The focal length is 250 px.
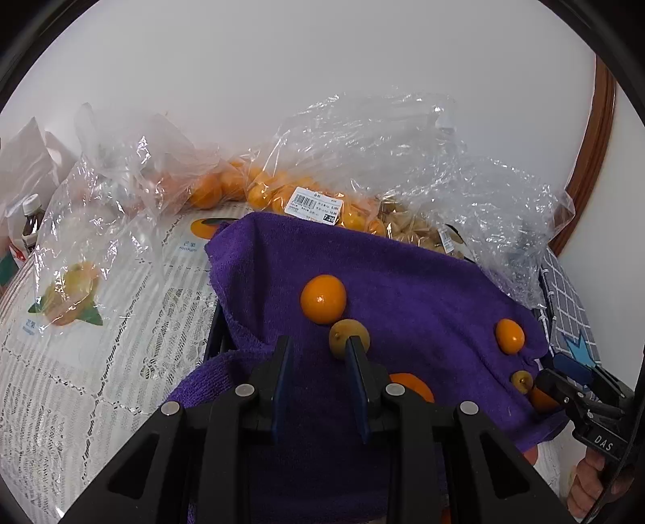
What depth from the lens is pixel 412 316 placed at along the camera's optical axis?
0.209 meters

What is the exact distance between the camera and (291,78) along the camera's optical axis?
0.253 meters

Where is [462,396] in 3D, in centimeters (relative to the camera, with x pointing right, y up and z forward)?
(11.3, -9.1, 15.5)

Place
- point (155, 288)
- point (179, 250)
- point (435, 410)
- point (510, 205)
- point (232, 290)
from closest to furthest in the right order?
point (435, 410) → point (232, 290) → point (155, 288) → point (179, 250) → point (510, 205)

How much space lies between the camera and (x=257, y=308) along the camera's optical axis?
16.1cm

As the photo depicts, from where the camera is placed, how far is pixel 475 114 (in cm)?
28.6

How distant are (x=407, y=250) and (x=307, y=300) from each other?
0.125 m

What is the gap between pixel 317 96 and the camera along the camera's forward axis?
27.4 cm

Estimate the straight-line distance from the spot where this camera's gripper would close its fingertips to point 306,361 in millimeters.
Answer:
26

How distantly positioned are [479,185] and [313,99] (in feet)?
0.829

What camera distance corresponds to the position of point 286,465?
3.89 inches

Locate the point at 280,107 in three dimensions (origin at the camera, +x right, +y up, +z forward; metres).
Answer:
(-0.053, 0.238, 0.280)

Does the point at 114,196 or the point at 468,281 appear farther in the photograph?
the point at 468,281

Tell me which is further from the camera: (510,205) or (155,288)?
(510,205)

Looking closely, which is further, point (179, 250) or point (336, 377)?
point (179, 250)

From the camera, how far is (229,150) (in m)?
0.308

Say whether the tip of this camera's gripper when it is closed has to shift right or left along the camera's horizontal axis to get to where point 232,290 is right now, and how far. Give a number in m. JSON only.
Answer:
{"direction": "left", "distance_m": 0.049}

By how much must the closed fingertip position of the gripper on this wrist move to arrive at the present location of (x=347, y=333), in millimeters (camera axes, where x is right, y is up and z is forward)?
(18, 2, 17)

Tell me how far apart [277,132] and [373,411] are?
11.72 inches

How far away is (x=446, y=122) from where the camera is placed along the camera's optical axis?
30.2cm

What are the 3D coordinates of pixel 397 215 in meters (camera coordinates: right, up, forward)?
(0.099, 0.081, 0.294)

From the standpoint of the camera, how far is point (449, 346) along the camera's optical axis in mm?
193

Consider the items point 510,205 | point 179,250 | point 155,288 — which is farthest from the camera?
point 510,205

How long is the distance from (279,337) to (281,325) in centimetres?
5.3

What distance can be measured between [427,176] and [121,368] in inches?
14.77

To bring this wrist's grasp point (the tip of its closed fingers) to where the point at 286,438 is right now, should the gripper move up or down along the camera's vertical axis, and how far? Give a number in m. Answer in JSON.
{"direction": "down", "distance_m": 0.048}

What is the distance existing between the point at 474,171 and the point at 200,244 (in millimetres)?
334
